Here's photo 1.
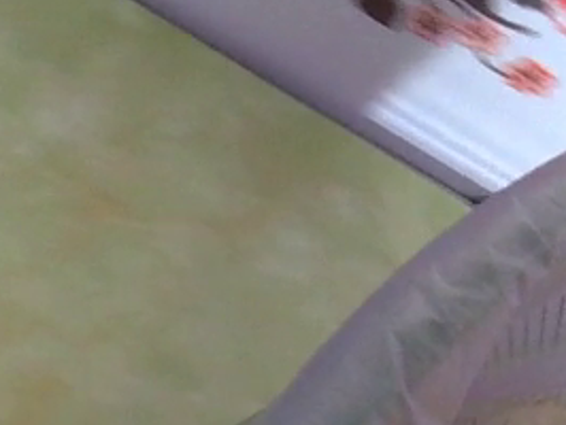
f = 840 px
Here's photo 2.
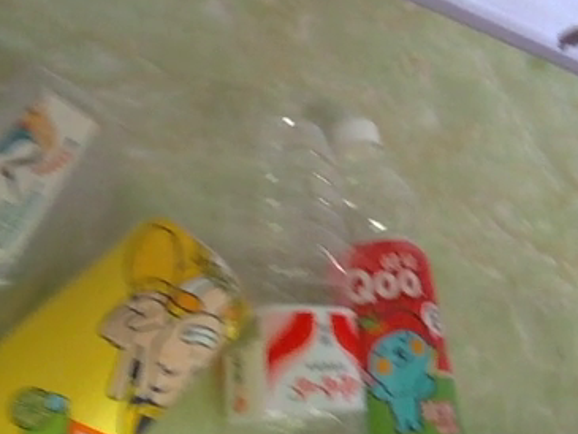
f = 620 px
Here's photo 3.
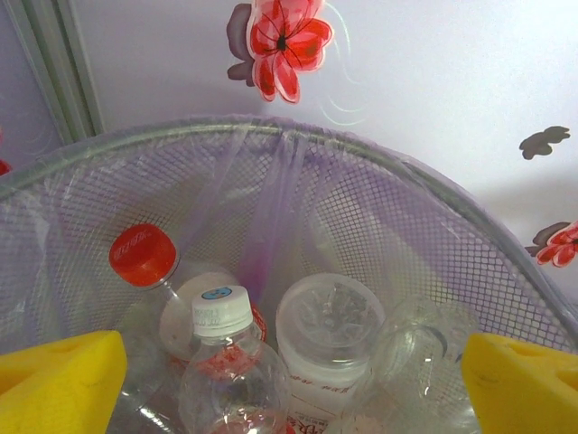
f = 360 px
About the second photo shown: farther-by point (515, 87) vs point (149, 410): 328 millimeters
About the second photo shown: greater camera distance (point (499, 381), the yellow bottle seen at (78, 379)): point (499, 381)
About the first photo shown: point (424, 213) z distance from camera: 432 millimeters
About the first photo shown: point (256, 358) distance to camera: 366 millimeters
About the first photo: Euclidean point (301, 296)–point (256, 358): 38 millimeters
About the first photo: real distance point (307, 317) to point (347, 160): 88 millimeters
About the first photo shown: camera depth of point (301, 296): 387 millimeters
